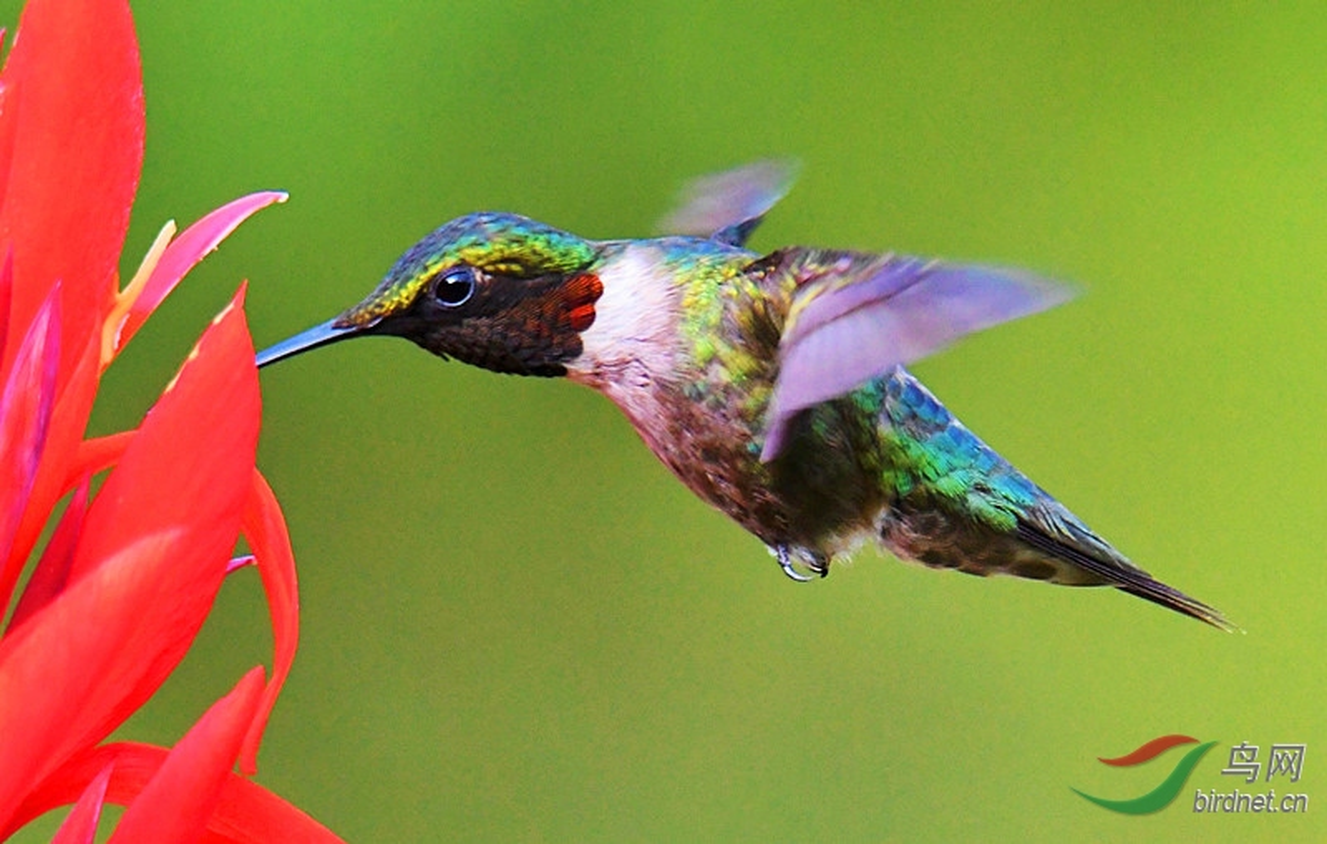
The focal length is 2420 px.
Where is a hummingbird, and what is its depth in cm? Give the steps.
Location: (762, 373)
Opposite edges: (410, 247), (1226, 625)
Apparent size = sqrt((1226 - 410)**2 + (625 - 247)**2) = 899 px
Real size ~ 7.9 cm
Distance from the camera = focal length * real size / apparent size = 2420 * 7.9 / 899 = 21.3 cm
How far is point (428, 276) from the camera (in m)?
0.191
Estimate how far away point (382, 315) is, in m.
0.188
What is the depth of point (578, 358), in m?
0.207
